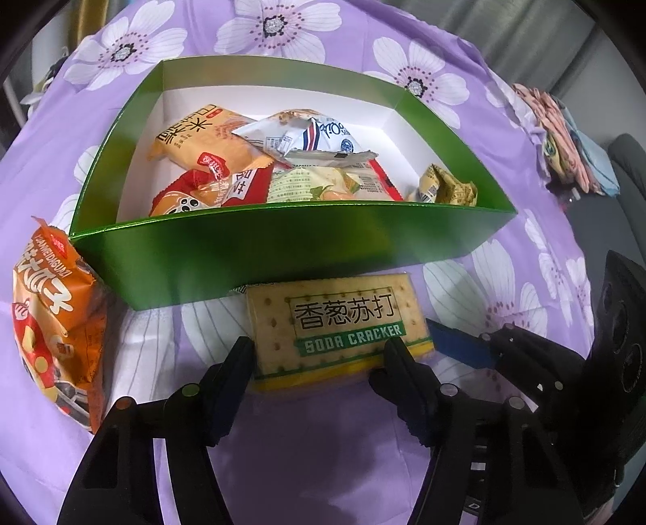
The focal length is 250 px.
Are the camera and the spot at (531, 324) separated by more than 36 centimeters?
No
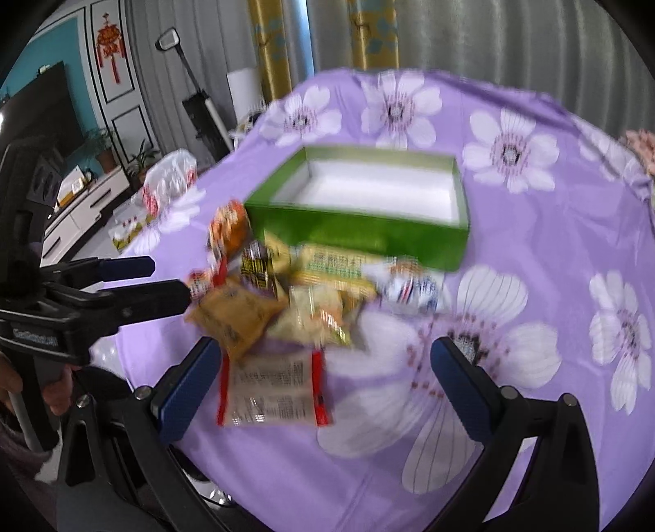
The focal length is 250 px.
Are the camera and the spot at (376, 211) separated by more than 90 centimeters?
No
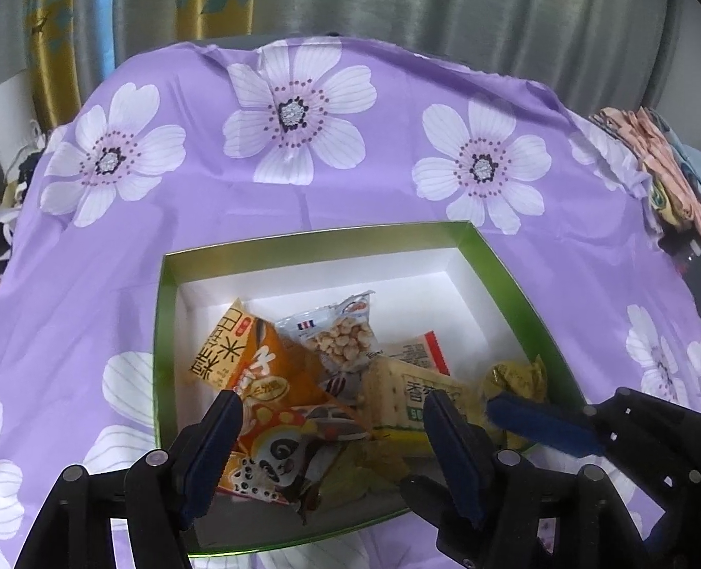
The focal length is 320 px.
Are the camera and the spot at (482, 115) separated by more than 60 centimeters?
No
